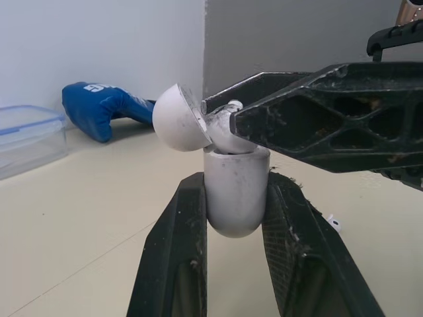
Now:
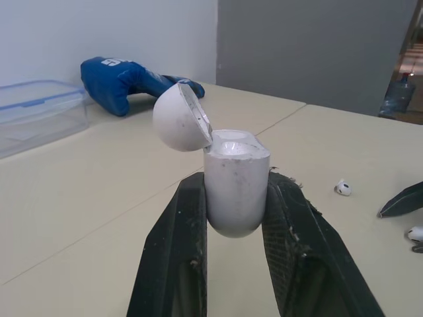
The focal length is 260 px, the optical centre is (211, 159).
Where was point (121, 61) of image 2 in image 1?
[104, 87]
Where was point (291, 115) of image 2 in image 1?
hidden
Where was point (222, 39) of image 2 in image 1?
[208, 65]
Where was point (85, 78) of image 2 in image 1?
[66, 103]
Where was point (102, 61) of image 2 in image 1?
[85, 87]
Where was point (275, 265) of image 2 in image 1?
on the gripper
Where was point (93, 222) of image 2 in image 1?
[65, 267]
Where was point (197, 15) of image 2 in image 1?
[183, 41]
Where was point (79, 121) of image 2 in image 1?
[58, 149]
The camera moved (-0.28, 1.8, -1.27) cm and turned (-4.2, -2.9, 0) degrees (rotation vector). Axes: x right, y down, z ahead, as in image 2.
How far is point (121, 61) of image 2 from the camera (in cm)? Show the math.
In image 1: (104, 87)
Lens distortion: small
Without the rotation = (104, 87) rotated by (4.2, 2.9, 0) degrees = (117, 68)
Shift in y = 68 − 61 = 7 px, too small to triangulate
Depth ≈ 50.8 cm
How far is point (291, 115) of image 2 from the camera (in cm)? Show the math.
In image 1: hidden, so can't triangulate
Depth ≈ 56.8 cm
